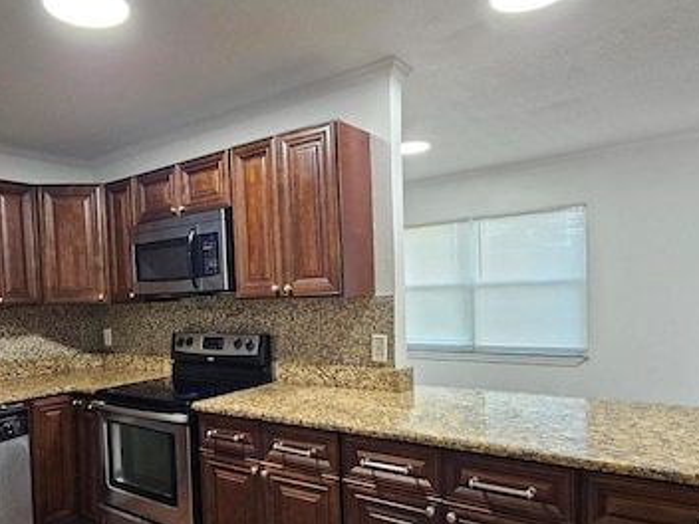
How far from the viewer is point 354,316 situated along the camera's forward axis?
270 cm

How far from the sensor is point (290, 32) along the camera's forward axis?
218 centimetres

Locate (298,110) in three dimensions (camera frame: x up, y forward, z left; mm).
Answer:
(771, 2812, 292)

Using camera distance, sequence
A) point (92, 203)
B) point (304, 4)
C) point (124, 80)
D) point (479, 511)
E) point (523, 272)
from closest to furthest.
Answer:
point (479, 511) < point (304, 4) < point (124, 80) < point (92, 203) < point (523, 272)

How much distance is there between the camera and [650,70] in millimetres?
3002

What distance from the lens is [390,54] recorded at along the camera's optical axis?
2495 millimetres

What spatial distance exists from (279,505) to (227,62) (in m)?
1.93

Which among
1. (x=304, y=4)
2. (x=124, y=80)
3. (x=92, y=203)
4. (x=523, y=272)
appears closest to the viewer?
(x=304, y=4)

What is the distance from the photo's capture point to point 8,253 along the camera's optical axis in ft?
9.65

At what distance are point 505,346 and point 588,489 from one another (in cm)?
354

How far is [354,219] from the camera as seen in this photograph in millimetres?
2483

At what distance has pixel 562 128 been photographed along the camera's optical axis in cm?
395

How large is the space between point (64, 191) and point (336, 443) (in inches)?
96.5

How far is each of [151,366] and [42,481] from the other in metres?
1.03

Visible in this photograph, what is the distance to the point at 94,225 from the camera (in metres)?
3.23

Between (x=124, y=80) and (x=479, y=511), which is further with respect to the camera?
(x=124, y=80)

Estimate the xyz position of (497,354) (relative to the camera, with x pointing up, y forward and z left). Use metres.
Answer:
(-0.87, 5.02, -1.29)

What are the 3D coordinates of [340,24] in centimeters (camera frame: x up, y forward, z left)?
(91, 217, 6)

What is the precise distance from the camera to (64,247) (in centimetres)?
316

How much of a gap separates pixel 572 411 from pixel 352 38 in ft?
5.61

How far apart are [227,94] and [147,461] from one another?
1.92m

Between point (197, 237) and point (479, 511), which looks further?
point (197, 237)

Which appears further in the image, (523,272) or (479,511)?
(523,272)
